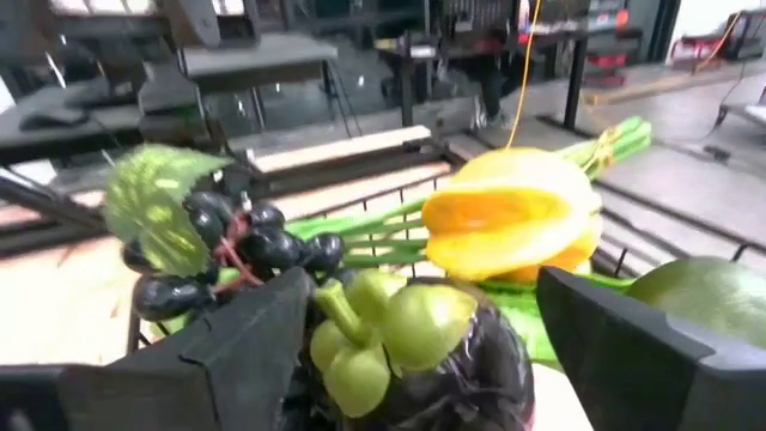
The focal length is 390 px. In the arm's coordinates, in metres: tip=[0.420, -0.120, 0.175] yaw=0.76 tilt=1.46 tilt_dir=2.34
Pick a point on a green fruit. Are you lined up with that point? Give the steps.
Green fruit: at (426, 322)
Where the gripper would land if lowered straight down: (428, 308)
Gap right in the picture ≈ -0.001 m
Gap up in the picture ≈ -0.004 m
Picture right, in the arm's axes = (cos(yaw), sin(yaw)) = (cos(0.76), sin(0.76)) = (0.725, 0.689)
Picture up, in the arm's axes = (-sin(yaw), cos(yaw)) = (-0.689, 0.725)
Move = gap right · picture right + gap up · picture up = -0.001 · (0.725, 0.689) + (-0.004) · (-0.689, 0.725) = (0.002, -0.004) m
New position = tip + move = (0.420, -0.120) + (0.002, -0.004) = (0.422, -0.124) m
Length of the move = √(0.002² + (-0.004)²) = 0.004 m
Lined up (within 0.02 m)? 0.004 < 0.02, so yes
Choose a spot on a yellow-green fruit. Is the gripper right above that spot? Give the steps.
Yellow-green fruit: at (357, 376)
Where the gripper would land if lowered straight down: (428, 308)
Gap right in the picture ≈ -0.022 m
Gap up in the picture ≈ -0.013 m
Picture right, in the arm's axes = (cos(yaw), sin(yaw)) = (cos(0.76), sin(0.76)) = (0.725, 0.689)
Picture up, in the arm's axes = (-sin(yaw), cos(yaw)) = (-0.689, 0.725)
Move = gap right · picture right + gap up · picture up = -0.022 · (0.725, 0.689) + (-0.013) · (-0.689, 0.725) = (-0.007, -0.025) m
New position = tip + move = (0.420, -0.120) + (-0.007, -0.025) = (0.413, -0.145) m
Length of the move = √((-0.007)² + (-0.025)²) = 0.026 m
Lined up (within 0.02 m)? 0.026 ≥ 0.02, so no
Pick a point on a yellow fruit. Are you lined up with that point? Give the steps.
Yellow fruit: at (506, 216)
Where the gripper would land if lowered straight down: (428, 308)
Gap right in the picture ≈ 0.041 m
Gap up in the picture ≈ 0.071 m
Picture right, in the arm's axes = (cos(yaw), sin(yaw)) = (cos(0.76), sin(0.76)) = (0.725, 0.689)
Picture up, in the arm's axes = (-sin(yaw), cos(yaw)) = (-0.689, 0.725)
Move = gap right · picture right + gap up · picture up = 0.041 · (0.725, 0.689) + 0.071 · (-0.689, 0.725) = (-0.019, 0.080) m
New position = tip + move = (0.420, -0.120) + (-0.019, 0.080) = (0.401, -0.040) m
Length of the move = √((-0.019)² + 0.080²) = 0.082 m
Lined up (within 0.02 m)? 0.082 ≥ 0.02, so no
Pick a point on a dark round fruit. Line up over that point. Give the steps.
Dark round fruit: at (169, 295)
Where the gripper would land if lowered straight down: (428, 308)
Gap right in the picture ≈ -0.088 m
Gap up in the picture ≈ 0.016 m
Picture right, in the arm's axes = (cos(yaw), sin(yaw)) = (cos(0.76), sin(0.76)) = (0.725, 0.689)
Picture up, in the arm's axes = (-sin(yaw), cos(yaw)) = (-0.689, 0.725)
Move = gap right · picture right + gap up · picture up = -0.088 · (0.725, 0.689) + 0.016 · (-0.689, 0.725) = (-0.075, -0.049) m
New position = tip + move = (0.420, -0.120) + (-0.075, -0.049) = (0.345, -0.169) m
Length of the move = √((-0.075)² + (-0.049)²) = 0.090 m
Lined up to begin with (within 0.02 m)? 0.090 ≥ 0.02, so no
